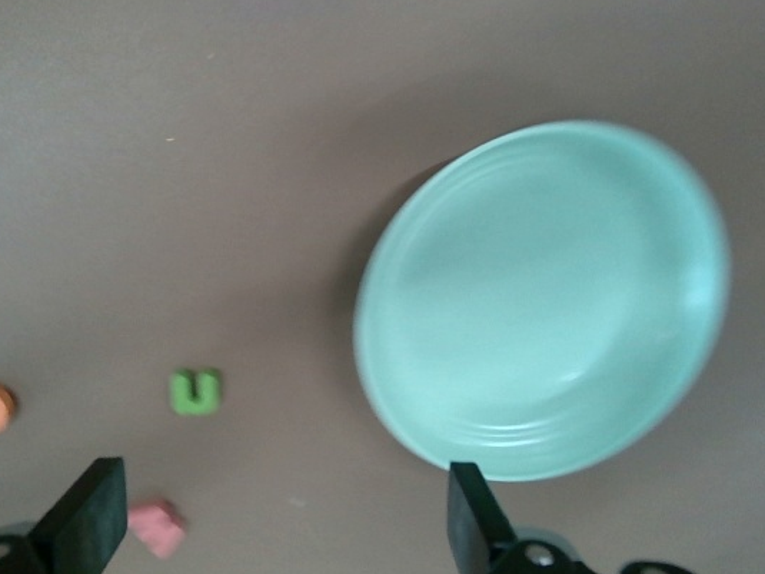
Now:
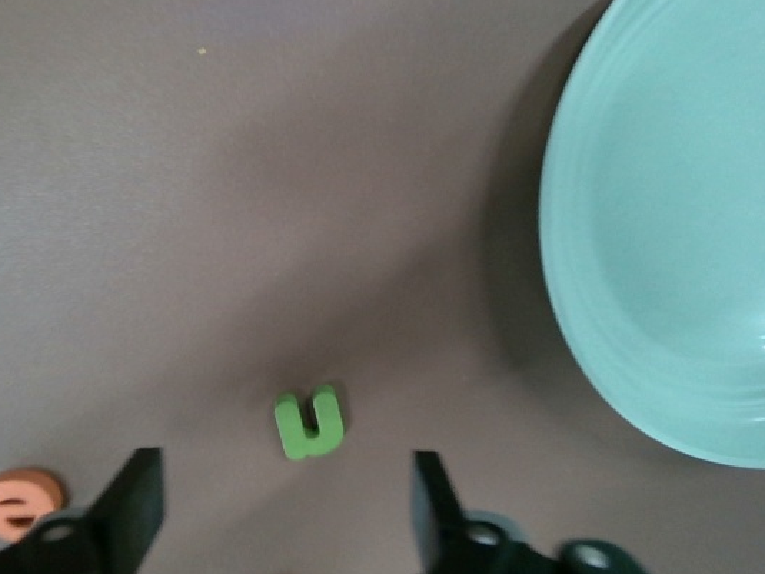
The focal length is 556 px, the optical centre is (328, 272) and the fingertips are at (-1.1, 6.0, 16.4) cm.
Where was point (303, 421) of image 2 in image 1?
[188, 389]
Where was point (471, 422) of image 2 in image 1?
[304, 414]
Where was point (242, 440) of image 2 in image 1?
[145, 393]
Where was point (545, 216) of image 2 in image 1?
[361, 304]
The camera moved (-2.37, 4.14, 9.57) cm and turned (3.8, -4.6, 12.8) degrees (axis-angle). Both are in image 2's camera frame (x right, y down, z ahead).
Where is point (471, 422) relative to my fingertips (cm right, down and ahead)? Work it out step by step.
Match in image 1: (304, 414)
Lens distortion: small
Corrected for the turn = (304, 414) rotated by (-3.8, 4.6, -12.8) degrees = (385, 451)
Shift in x = 385 - 471 = -86 px
Pixels from centre = 385 - 328 = 57 px
Depth = (focal length · move right - pixels from centre · move ahead) / shift = (556 · (-2.37) - 57 · 9.57) / (-86) = (-1317.72 - 545.49) / (-86) = -1863.21 / (-86) = 21.7 cm
Right of the camera = (x - centre x) · depth / focal length = (471 - 328) · 21.7 / 556 = 5.6 cm
Down from the camera = (y - centre y) · depth / focal length = (422 - 272) · 21.7 / 556 = 5.9 cm
From the fingertips = (right, down, depth) - fingertips = (5.6, 5.9, 21.7) - (-1.1, 6.0, 16.4) = (6.7, -0.1, 5.3) cm
Between the fingers? no
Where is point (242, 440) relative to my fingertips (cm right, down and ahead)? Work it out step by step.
Match in image 1: (145, 393)
Lens distortion: small
Corrected for the turn = (145, 393) rotated by (-3.8, 4.6, -12.8) degrees = (225, 462)
Shift in y = 462 - 440 = 22 px
Pixels from centre = 462 - 272 = 190 px
Depth = (focal length · move down - pixels from centre · move ahead) / shift = (556 · 4.14 - 190 · 9.57) / 22 = (2301.84 - 1818.3) / 22 = 483.54 / 22 = 22.0 cm
Right of the camera = (x - centre x) · depth / focal length = (242 - 328) · 22.0 / 556 = -3.4 cm
Down from the camera = (y - centre y) · depth / focal length = (440 - 272) · 22.0 / 556 = 6.6 cm
From the fingertips = (right, down, depth) - fingertips = (-3.4, 6.6, 22.0) - (-1.1, 6.0, 16.4) = (-2.3, 0.6, 5.6) cm
Between the fingers? no
